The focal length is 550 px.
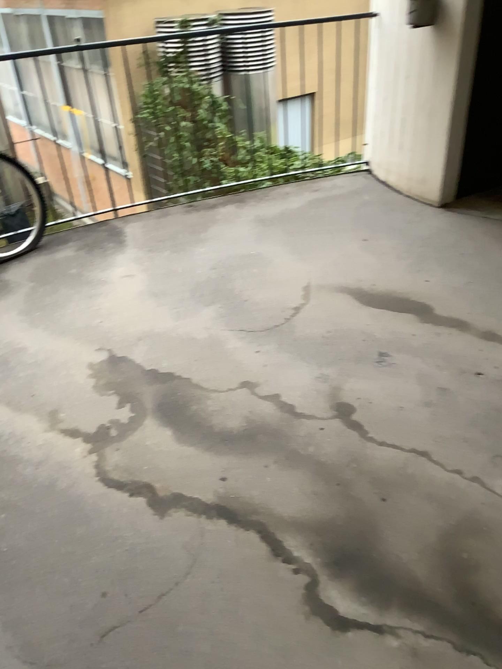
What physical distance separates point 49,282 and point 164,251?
2.15 feet

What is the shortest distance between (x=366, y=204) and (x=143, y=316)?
1784 mm

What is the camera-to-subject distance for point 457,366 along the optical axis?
7.11ft

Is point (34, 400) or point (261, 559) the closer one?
point (261, 559)

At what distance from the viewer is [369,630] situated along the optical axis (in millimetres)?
1331

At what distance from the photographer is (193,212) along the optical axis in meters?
3.72

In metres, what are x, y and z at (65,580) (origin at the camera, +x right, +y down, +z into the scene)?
(-0.49, 0.67, 1.48)

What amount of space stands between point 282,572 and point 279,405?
67 centimetres

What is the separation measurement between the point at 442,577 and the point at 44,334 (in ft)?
6.21

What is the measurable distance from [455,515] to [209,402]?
36.0 inches

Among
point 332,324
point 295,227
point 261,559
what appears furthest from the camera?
point 295,227

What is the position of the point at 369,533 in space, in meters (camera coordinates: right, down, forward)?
(0.33, 0.58, 1.55)

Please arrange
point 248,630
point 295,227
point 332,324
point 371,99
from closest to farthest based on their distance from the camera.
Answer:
point 248,630 < point 332,324 < point 295,227 < point 371,99

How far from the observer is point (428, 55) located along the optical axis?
320 cm

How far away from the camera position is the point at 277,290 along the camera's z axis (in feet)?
9.00

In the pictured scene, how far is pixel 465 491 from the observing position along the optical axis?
1649mm

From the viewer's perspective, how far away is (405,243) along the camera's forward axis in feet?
10.2

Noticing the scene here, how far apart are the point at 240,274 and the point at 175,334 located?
61 cm

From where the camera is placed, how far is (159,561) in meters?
1.51

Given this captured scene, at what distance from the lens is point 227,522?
161cm

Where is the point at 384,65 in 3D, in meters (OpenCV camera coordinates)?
(0.90, -1.76, 3.72)

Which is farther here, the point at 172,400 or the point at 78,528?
the point at 172,400

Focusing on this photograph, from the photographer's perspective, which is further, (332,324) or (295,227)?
(295,227)
